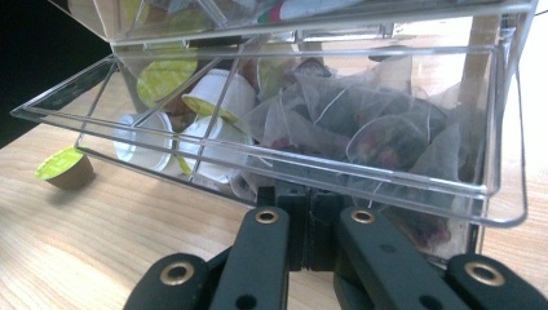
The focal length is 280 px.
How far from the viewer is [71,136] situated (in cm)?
42.4

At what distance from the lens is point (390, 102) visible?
0.515 feet

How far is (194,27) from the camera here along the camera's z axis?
17.5 centimetres

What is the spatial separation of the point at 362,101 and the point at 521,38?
0.243 ft

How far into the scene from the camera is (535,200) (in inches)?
6.83

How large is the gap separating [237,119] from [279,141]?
3.7 centimetres

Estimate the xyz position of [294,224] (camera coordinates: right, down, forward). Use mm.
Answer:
(6, 20, 81)

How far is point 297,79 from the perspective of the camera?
187mm

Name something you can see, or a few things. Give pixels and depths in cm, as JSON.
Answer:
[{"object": "lone capsule", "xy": [63, 168], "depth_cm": 28.5}]

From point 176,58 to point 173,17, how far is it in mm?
35

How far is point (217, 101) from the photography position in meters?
0.181

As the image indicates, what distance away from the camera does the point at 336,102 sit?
0.170 m

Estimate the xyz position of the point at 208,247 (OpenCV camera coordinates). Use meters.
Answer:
(-0.049, 0.070, 0.211)

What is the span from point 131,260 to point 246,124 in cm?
14.4

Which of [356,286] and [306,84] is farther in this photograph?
[306,84]

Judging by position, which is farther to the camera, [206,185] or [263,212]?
[206,185]

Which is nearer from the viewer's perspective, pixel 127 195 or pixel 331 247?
pixel 331 247

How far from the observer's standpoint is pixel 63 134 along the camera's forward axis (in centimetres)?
43.8
